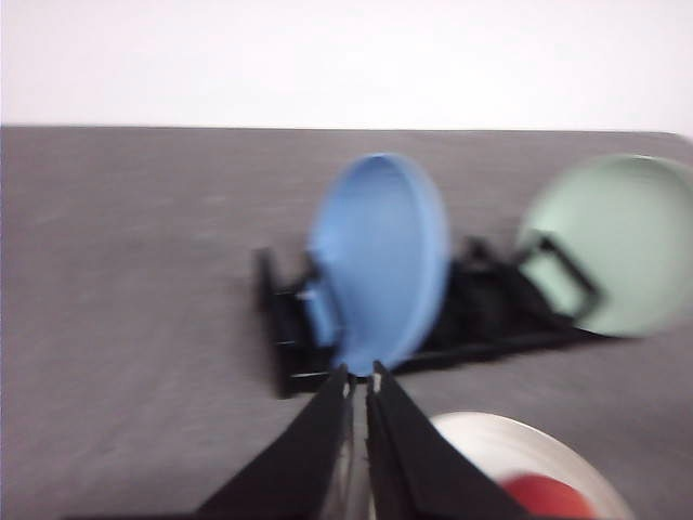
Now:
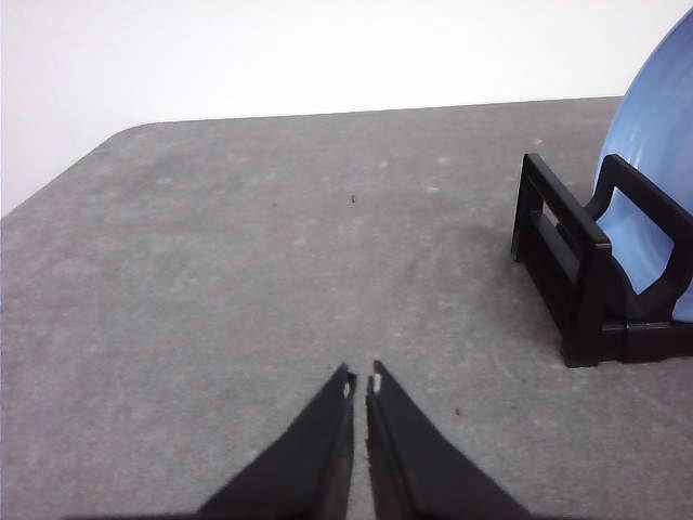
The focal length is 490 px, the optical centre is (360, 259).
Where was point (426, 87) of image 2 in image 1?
[209, 108]
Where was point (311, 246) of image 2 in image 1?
[95, 302]
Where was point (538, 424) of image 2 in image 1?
[250, 446]
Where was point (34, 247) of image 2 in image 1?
out of view
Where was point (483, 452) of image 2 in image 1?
[213, 471]
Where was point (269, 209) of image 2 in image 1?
[54, 258]
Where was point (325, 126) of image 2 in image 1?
[110, 144]
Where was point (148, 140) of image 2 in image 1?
out of view
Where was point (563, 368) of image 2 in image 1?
[274, 402]
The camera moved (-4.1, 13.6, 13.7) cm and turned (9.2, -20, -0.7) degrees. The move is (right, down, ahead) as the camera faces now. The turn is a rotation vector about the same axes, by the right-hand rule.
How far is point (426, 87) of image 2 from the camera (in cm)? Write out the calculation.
Match in image 1: (209, 108)
Lens distortion: small
With the camera's turn undone = (209, 108) rotated by (-9.2, 20, 0.7) degrees = (388, 195)
Shift in y = 195 − 87 = 108 px
Pixels from centre = 195 − 259 = -64 px
Depth = (focal length × move down − pixels from centre × move ahead) ÷ shift = (490 × 13.6 − (-64) × 13.7) ÷ 108 = (6664 − (-876.8)) ÷ 108 = 7540.8 ÷ 108 = 69.8 cm
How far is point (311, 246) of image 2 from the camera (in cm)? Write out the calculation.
Match in image 1: (95, 302)
Lens distortion: small
With the camera's turn undone = (95, 302) rotated by (-9.2, 20, 0.7) degrees = (283, 372)
Shift in y = 372 − 246 = 126 px
Pixels from centre = 372 − 259 = 113 px
Depth = (focal length × move down − pixels from centre × move ahead) ÷ shift = (490 × 13.6 − 113 × 13.7) ÷ 126 = (6664 − 1548.1) ÷ 126 = 5115.9 ÷ 126 = 40.6 cm
